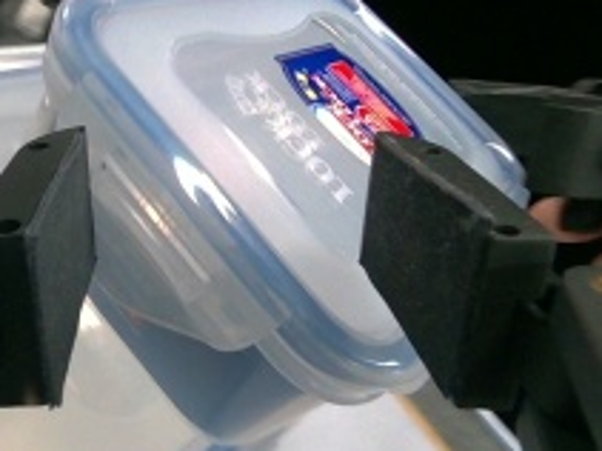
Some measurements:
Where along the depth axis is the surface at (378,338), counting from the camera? roughly 121 mm
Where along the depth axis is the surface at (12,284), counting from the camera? roughly 73 mm
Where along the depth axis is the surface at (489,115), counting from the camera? roughly 207 mm
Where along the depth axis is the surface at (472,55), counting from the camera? roughly 1147 mm
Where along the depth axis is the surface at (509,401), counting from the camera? roughly 90 mm
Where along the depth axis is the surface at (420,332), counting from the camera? roughly 96 mm
